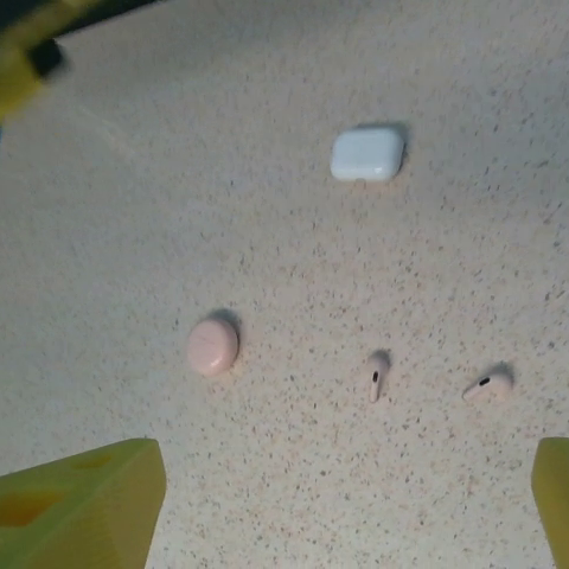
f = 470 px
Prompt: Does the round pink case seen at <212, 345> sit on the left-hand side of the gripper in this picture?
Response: Yes

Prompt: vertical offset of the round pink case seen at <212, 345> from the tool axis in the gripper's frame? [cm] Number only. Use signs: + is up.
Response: -13.8

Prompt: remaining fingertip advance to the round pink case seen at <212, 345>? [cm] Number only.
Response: 25.3

